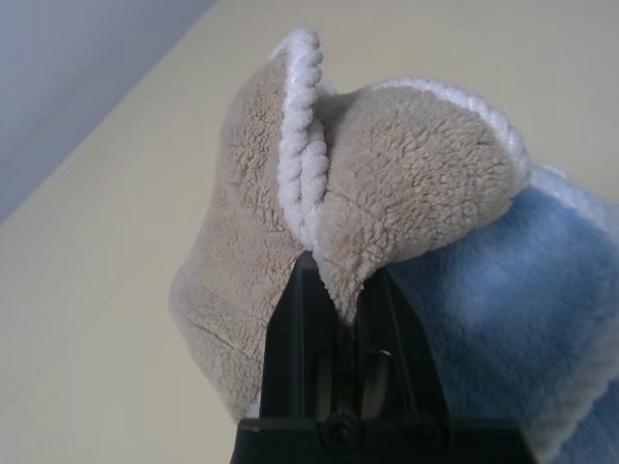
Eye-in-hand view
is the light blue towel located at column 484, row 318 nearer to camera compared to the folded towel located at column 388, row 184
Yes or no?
No.
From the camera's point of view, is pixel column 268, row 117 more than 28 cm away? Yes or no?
No.
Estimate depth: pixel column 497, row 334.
Measured from the camera, pixel column 497, row 334 is 12.4 cm away.
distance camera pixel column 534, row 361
Pixel column 534, row 361 sits 12.0 cm from the camera.
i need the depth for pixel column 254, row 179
The range from the camera to pixel column 254, row 179 is 12.5 cm.
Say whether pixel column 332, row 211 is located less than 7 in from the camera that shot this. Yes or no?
Yes.
